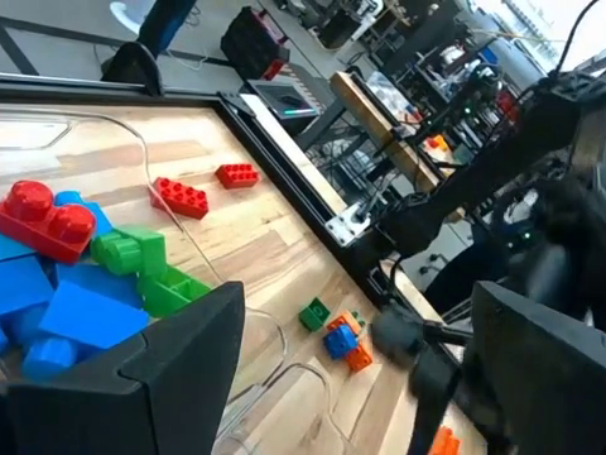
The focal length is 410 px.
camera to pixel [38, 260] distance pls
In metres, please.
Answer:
0.308
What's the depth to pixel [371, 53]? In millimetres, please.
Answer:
5303
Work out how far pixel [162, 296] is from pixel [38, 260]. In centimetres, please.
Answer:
9.1
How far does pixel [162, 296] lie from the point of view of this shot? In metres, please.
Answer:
0.336
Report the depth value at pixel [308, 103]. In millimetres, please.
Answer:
2204
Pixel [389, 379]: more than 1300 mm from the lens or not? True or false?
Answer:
False
